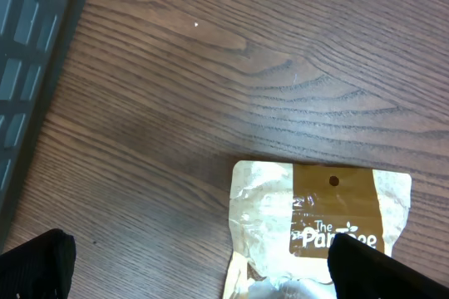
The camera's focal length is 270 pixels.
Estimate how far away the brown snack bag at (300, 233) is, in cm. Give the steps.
True span ≈ 12.6 cm
Edge pixels: (230, 228), (396, 240)
Apparent span = √((396 − 230)² + (240 − 228)²) = 166 px
Depth = focal length × true span / apparent span = 270 × 12.6 / 166 = 20.5 cm
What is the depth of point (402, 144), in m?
0.22
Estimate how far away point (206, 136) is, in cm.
23.2
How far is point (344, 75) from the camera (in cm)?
21.7
